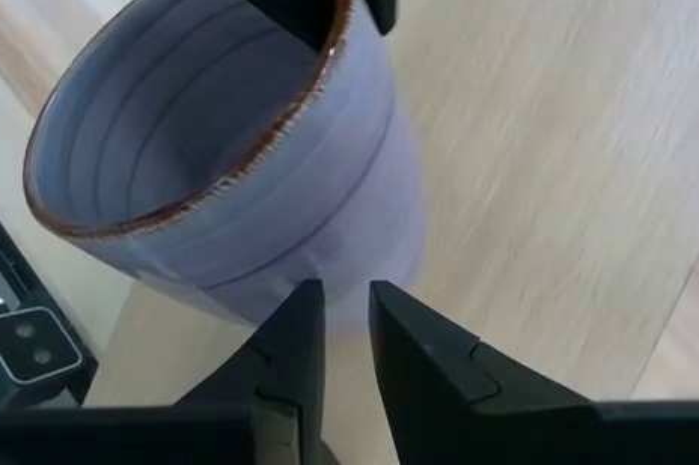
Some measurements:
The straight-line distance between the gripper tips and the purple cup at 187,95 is 0.081 metres.
